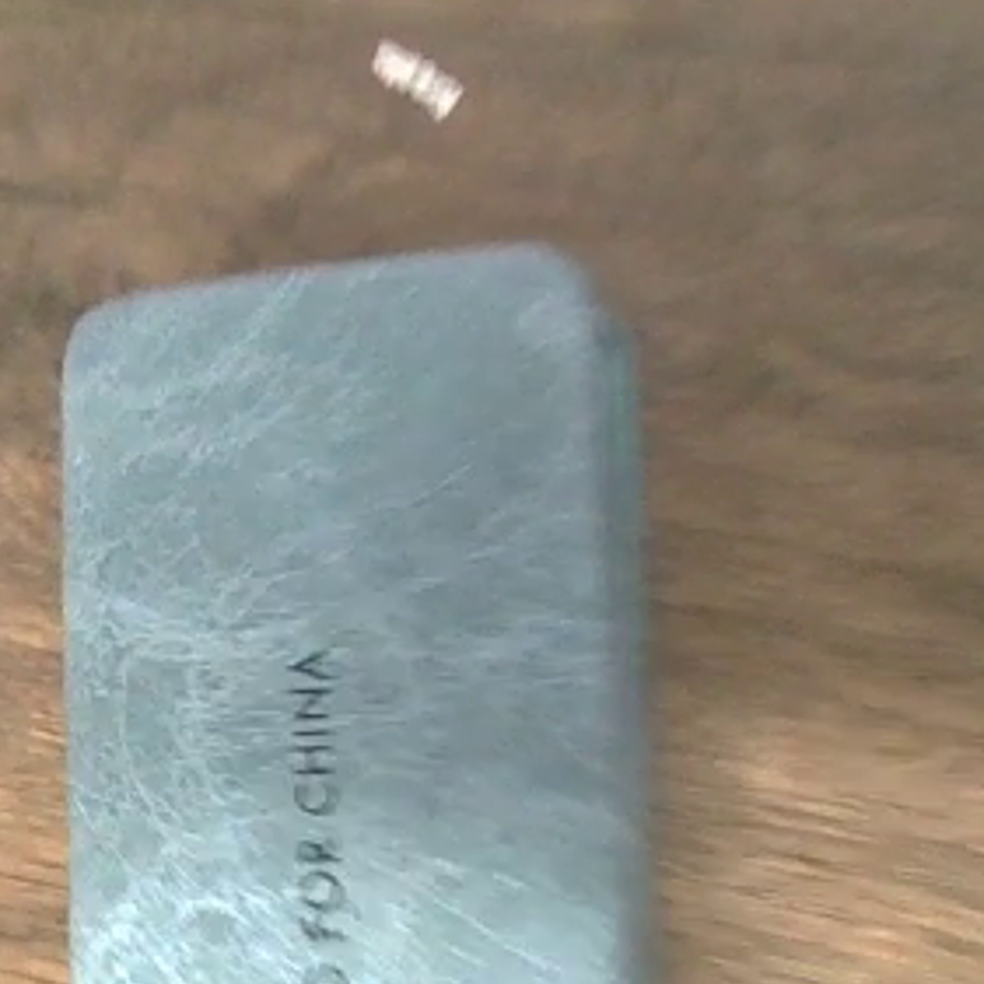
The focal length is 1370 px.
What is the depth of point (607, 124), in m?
0.191
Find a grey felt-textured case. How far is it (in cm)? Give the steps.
Location: (358, 481)
Edges: (74, 890), (645, 881)
Apparent size = √((645 − 74)² + (890 − 881)²) = 571 px
Physical size ≈ 6.6 cm
Distance from the camera = focal length × physical size ÷ apparent size = 1370 × 6.6 ÷ 571 = 15.8 cm
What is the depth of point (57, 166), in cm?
20.8
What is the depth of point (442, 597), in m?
0.154
